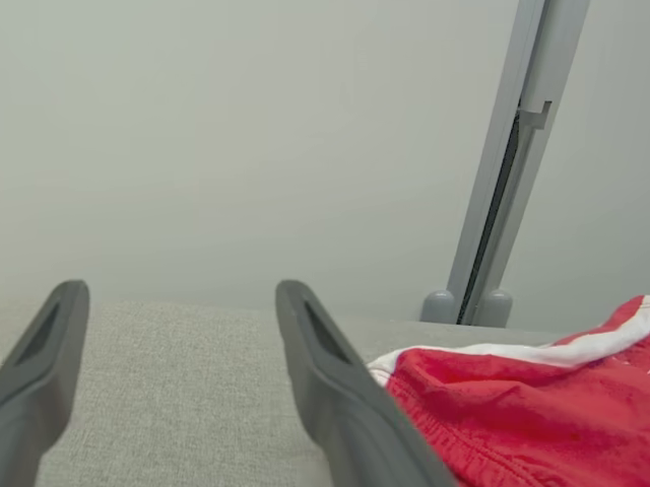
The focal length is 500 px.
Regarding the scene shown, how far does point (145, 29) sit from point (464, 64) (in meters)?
0.398

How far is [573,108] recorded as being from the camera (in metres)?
0.727

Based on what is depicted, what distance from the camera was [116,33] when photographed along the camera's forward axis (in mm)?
613

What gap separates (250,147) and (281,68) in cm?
10.6

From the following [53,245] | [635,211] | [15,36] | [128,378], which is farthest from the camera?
[635,211]

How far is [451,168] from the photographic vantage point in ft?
2.394

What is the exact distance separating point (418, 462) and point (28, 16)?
730 millimetres

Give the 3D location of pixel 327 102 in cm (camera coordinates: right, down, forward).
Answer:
(-0.1, -18.1, 67.7)

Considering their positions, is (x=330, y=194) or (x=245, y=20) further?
(x=330, y=194)

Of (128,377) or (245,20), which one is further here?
(245,20)

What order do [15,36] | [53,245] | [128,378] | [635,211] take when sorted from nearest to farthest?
1. [128,378]
2. [15,36]
3. [53,245]
4. [635,211]

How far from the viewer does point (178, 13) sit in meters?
0.616

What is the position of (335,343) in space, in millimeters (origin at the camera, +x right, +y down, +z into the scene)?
(2, 18, 90)

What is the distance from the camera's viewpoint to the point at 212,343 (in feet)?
1.156

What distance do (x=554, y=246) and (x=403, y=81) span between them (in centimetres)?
33.1

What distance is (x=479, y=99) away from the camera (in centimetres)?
70.0

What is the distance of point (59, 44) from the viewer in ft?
1.993

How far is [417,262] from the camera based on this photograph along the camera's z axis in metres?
0.777

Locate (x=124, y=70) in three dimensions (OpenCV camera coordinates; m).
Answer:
(-0.261, -0.232, 0.630)

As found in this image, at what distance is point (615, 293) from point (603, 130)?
0.251 m

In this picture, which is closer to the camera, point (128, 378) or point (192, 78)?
point (128, 378)

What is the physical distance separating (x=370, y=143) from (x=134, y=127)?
12.57 inches

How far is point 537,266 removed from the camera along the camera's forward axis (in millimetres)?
810
